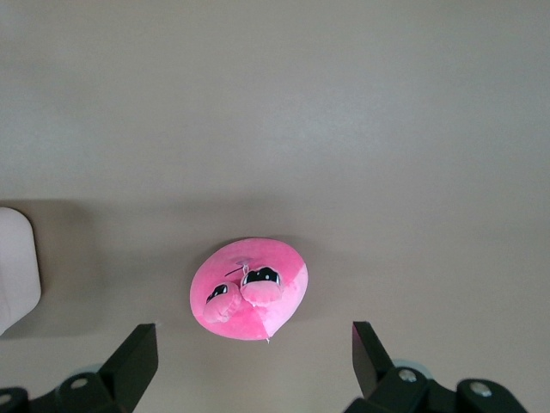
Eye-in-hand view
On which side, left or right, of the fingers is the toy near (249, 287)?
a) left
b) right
a
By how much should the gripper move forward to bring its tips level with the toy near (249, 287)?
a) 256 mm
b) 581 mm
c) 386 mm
a
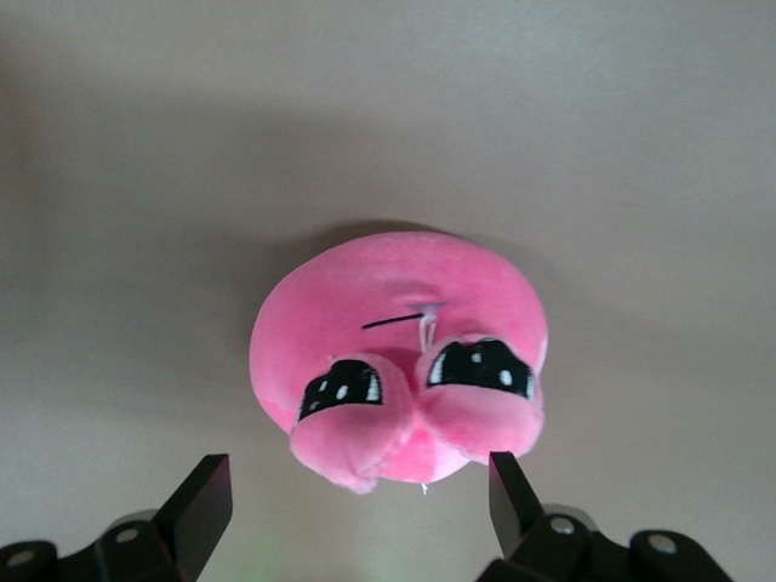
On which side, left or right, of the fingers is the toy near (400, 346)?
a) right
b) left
a
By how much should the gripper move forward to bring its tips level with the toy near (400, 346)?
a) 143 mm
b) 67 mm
b
